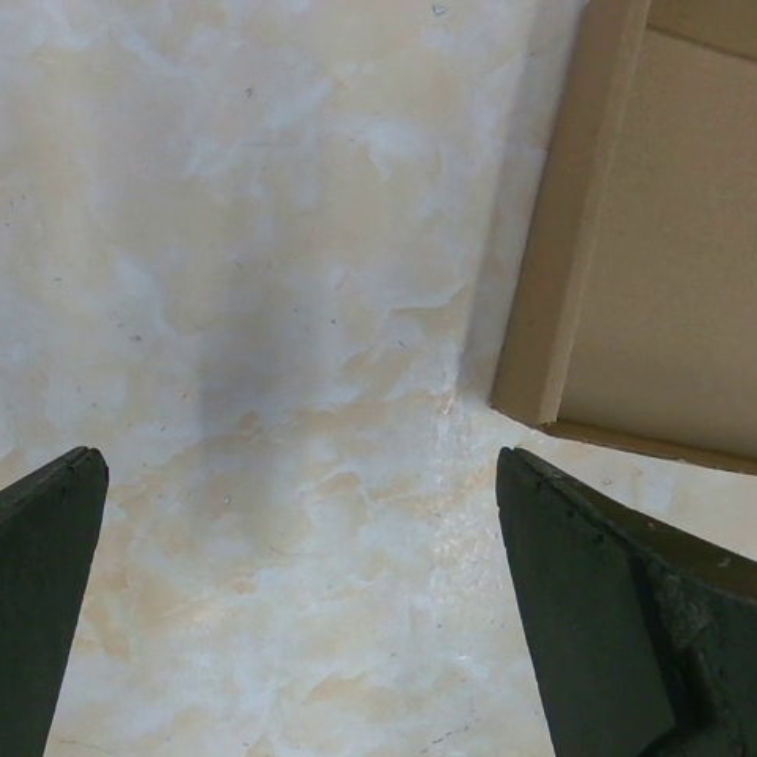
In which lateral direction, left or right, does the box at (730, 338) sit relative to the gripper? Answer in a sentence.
To line up with the box, the gripper must shift right.
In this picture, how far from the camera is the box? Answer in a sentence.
Looking through the camera, the box is about 231 mm away.
